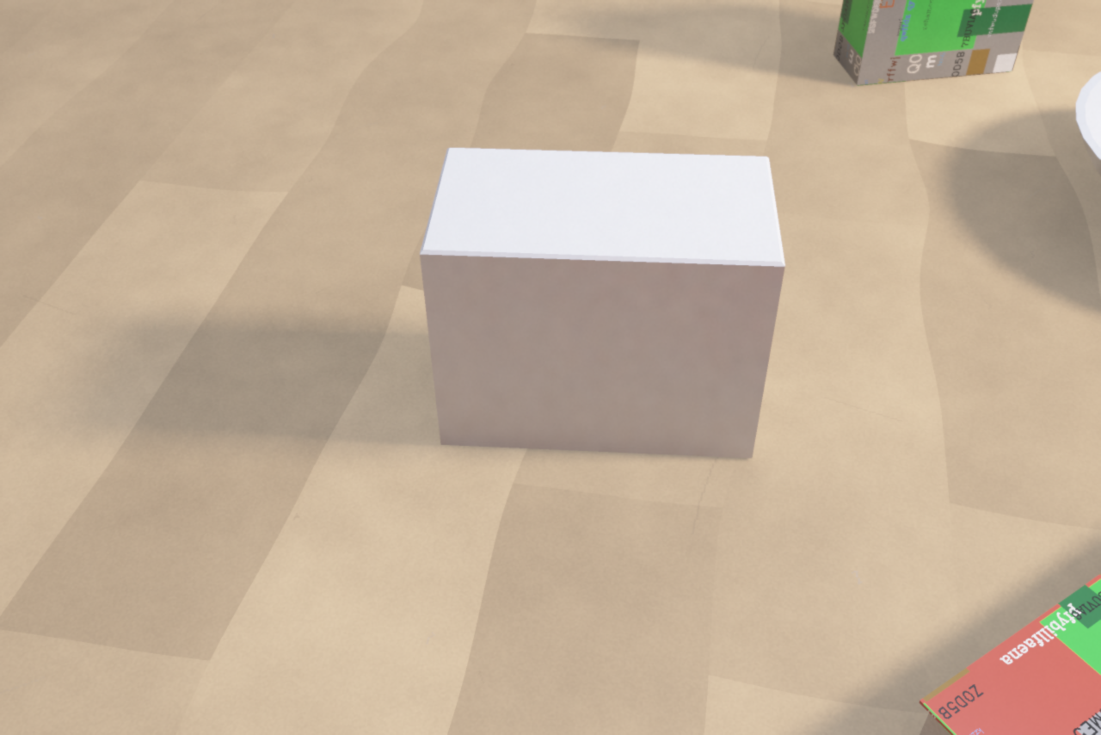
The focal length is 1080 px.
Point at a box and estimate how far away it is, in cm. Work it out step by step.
Location: (601, 299)
Opposite edges: (424, 293), (776, 308)
Span in pixels = √((776 − 424)² + (308 − 293)²) = 352 px
Real span ≈ 8.5 cm
Distance = focal length × real span ÷ span in pixels = 1080 × 8.5 ÷ 352 = 26.1 cm
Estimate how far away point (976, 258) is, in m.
0.363
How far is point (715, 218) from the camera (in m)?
0.265
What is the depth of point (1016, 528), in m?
0.278
